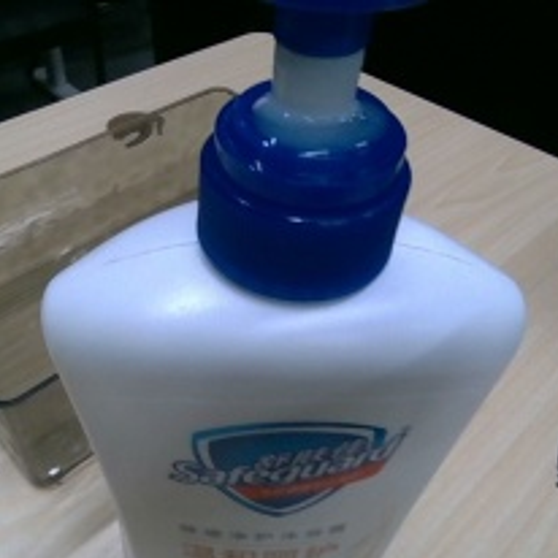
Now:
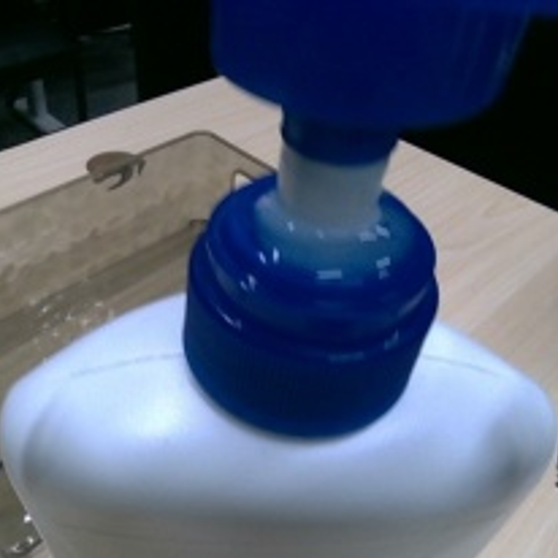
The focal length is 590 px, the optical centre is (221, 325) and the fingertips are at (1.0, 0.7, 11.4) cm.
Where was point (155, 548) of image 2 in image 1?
[175, 409]
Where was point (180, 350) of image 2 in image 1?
[194, 239]
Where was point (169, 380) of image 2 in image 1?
[185, 263]
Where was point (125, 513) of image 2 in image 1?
[151, 376]
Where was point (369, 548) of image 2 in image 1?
[358, 406]
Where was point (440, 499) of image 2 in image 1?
[421, 361]
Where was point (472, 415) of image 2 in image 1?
[449, 295]
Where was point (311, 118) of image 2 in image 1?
[298, 14]
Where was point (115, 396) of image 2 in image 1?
[140, 278]
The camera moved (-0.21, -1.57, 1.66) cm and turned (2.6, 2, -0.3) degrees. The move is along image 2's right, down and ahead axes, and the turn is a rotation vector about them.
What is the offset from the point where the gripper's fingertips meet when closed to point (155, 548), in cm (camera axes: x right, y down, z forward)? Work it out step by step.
In image 1: (175, 409)
Lens distortion: small
Without the rotation = (175, 409) rotated by (-2.6, -2, 0.3) degrees = (153, 437)
Parallax in y = 437 - 548 = -111 px
Pixels from centre = 437 - 325 = 112 px
Depth = (focal length * move down - pixels from centre * move ahead) / parallax = (590 * (-1.57) - 112 * 1.66) / (-111) = (-926.3 - 185.92) / (-111) = -1112.22 / (-111) = 10.0 cm
Right of the camera = (x - centre x) * depth / focal length = (155 - 221) * 10.0 / 590 = -1.1 cm
Down from the camera = (y - centre y) * depth / focal length = (548 - 325) * 10.0 / 590 = 3.8 cm
Offset = (right, down, depth) - fingertips = (-1.1, 3.8, 10.0) - (1.0, 0.7, 11.4) = (-2.1, 3.1, -1.4) cm
Between the fingers? no
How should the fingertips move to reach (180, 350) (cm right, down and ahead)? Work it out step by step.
In image 1: (194, 239)
Lens distortion: small
Without the rotation = (194, 239) rotated by (-2.6, -2, 0.3) degrees = (174, 266)
Parallax in y = 266 - 350 = -84 px
Pixels from centre = 266 - 325 = -59 px
Depth = (focal length * move down - pixels from centre * move ahead) / parallax = (590 * (-1.57) - (-59) * 1.66) / (-84) = (-926.3 - (-97.94)) / (-84) = -828.36 / (-84) = 9.9 cm
Right of the camera = (x - centre x) * depth / focal length = (180 - 221) * 9.9 / 590 = -0.7 cm
Down from the camera = (y - centre y) * depth / focal length = (350 - 325) * 9.9 / 590 = 0.4 cm
Offset = (right, down, depth) - fingertips = (-0.7, 0.4, 9.9) - (1.0, 0.7, 11.4) = (-1.7, -0.3, -1.5) cm
Between the fingers? yes
